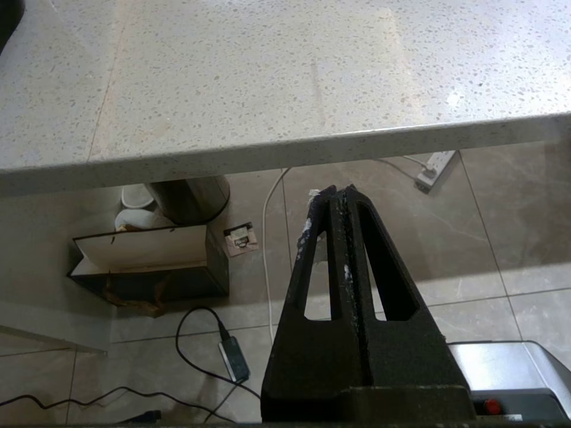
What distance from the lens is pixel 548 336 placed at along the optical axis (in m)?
1.00

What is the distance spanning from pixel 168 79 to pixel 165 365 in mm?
903

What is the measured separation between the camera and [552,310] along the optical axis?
1.02 m

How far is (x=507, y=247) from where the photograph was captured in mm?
1116

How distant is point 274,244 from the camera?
1174mm

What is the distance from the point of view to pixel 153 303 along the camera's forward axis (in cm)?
102.2

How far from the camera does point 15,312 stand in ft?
2.52

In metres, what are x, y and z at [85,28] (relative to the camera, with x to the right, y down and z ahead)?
(-0.187, -0.174, 0.368)

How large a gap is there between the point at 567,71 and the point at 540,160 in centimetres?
109.6

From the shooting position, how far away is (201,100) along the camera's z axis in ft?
1.06

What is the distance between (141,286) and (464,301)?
864 mm

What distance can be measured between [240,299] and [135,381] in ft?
1.13

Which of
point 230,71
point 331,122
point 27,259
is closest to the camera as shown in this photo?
point 331,122

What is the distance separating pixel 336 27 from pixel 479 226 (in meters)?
0.99

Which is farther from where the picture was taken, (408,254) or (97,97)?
(408,254)

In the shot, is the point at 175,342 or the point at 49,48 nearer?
the point at 49,48

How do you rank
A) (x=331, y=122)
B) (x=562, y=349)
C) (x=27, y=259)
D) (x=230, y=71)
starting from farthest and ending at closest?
(x=562, y=349), (x=27, y=259), (x=230, y=71), (x=331, y=122)

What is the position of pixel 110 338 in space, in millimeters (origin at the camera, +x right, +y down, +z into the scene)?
(-482, 345, 1076)

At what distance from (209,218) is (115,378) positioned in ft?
1.67

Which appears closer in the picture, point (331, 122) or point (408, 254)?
point (331, 122)

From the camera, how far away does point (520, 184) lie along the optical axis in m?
1.20

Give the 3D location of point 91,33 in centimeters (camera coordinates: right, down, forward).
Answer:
(-18.0, -16.8, 36.5)

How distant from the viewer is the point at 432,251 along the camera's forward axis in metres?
1.13
